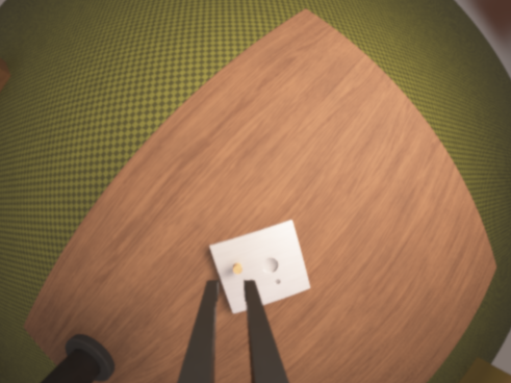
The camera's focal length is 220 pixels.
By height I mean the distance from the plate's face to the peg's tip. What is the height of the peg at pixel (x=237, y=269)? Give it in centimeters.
Around 1.3 cm.
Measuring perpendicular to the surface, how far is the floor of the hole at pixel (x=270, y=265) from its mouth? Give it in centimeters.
Around 0.6 cm.
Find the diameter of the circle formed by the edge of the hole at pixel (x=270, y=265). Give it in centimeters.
Around 2.0 cm.
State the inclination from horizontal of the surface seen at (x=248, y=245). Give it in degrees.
Around 0 degrees.
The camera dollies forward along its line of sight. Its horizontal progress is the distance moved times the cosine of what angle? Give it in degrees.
Around 83 degrees.
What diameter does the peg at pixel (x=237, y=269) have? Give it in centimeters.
Around 1.0 cm.
